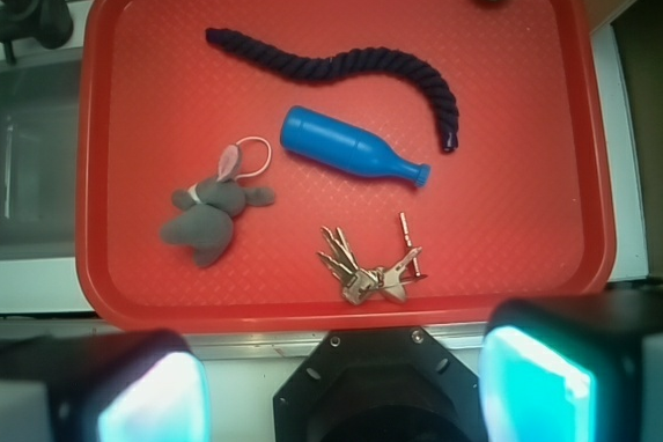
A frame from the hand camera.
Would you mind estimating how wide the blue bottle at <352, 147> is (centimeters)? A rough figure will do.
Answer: 3 cm
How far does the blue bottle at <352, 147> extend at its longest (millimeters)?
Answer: 111 mm
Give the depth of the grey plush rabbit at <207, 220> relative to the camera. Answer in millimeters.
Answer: 272 mm
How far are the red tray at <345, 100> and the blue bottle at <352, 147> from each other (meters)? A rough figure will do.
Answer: 0.05 m
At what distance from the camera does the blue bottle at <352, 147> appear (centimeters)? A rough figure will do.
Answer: 27 cm
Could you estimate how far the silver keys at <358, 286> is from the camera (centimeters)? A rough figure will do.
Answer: 28 cm
